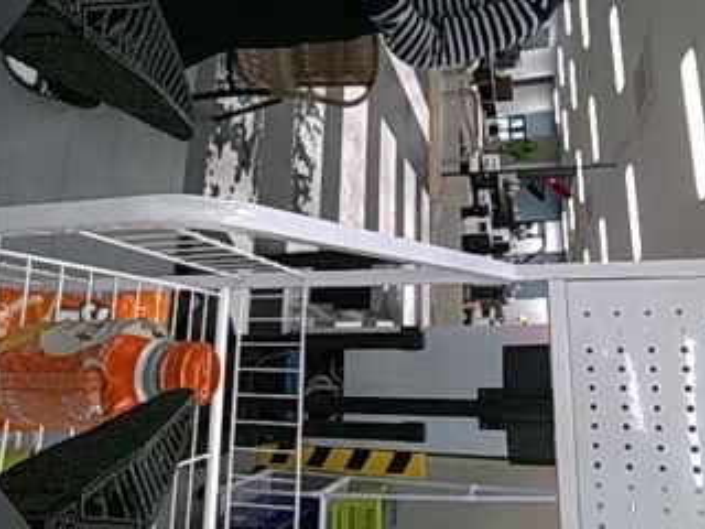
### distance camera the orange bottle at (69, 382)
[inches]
10.9 inches

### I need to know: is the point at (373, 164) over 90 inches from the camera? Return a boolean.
True

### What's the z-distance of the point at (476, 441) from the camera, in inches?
68.4 inches

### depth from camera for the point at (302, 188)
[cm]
287.3 centimeters

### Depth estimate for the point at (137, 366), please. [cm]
27.8 centimeters

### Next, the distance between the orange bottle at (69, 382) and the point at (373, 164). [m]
4.113 meters

